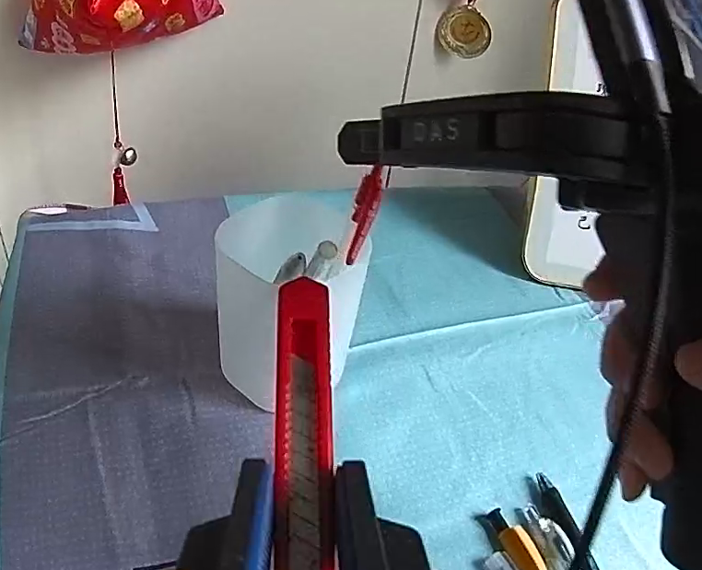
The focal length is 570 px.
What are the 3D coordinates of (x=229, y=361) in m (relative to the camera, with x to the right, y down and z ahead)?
(-0.066, 0.041, 0.302)

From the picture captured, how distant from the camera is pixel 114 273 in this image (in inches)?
14.68

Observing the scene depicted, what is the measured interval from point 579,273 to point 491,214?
10.8 centimetres

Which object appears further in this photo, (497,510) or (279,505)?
(497,510)

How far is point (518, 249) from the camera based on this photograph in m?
0.470

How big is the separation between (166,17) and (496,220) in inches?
13.99

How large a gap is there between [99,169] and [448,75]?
1.458 ft

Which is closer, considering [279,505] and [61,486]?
[279,505]

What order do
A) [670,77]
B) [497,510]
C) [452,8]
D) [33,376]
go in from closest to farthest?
[670,77] < [497,510] < [33,376] < [452,8]

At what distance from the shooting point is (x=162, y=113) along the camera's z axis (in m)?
0.604

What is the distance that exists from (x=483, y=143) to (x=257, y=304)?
0.161 m

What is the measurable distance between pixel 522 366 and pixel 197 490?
0.222 metres

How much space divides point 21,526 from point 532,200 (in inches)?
15.83

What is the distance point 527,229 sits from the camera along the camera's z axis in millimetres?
427

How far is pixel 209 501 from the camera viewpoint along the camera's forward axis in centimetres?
25.6

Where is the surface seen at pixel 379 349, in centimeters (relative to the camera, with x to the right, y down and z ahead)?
(1.8, 4.0, 35.5)

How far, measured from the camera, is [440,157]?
0.136 metres

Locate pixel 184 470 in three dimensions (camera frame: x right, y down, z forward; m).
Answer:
(-0.084, 0.093, 0.268)

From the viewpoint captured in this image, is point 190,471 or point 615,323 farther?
point 190,471

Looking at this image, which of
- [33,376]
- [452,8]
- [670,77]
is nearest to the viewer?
[670,77]

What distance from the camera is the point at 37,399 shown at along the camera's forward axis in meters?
0.280

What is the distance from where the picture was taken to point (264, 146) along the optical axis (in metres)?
0.676

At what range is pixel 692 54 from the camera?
0.343ft
